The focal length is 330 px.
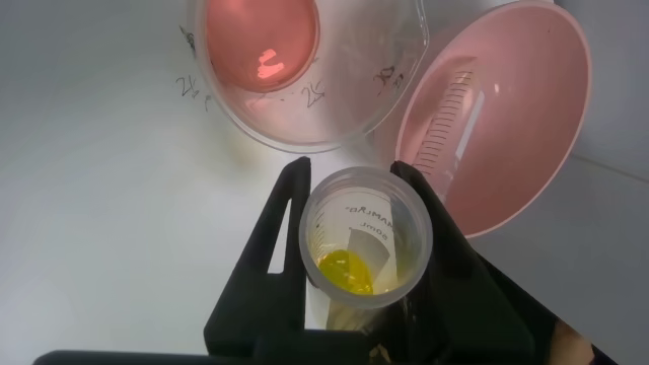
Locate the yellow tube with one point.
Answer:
[365,238]

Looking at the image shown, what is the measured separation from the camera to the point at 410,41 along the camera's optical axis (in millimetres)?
236

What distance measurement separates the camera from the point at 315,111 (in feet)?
0.763

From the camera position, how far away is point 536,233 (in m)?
0.526

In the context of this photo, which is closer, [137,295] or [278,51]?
[278,51]

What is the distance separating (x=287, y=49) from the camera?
0.677ft

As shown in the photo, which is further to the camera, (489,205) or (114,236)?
(489,205)

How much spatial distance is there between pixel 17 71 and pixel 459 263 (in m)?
0.219

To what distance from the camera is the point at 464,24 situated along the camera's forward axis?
0.554 ft

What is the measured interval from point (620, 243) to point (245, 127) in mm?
449

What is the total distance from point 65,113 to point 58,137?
1.5cm

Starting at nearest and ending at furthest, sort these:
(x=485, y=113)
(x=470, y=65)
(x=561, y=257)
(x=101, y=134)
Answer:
(x=101, y=134), (x=470, y=65), (x=485, y=113), (x=561, y=257)

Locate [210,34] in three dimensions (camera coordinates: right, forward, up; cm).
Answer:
(-6.4, 18.7, 8.7)

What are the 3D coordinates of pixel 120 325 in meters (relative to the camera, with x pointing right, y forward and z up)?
(-0.154, 0.248, -0.106)

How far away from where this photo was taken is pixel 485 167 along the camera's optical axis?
0.879ft

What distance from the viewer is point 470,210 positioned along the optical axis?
25.2cm

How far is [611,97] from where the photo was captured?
28.5 centimetres

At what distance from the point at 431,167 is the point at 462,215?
2.04 inches
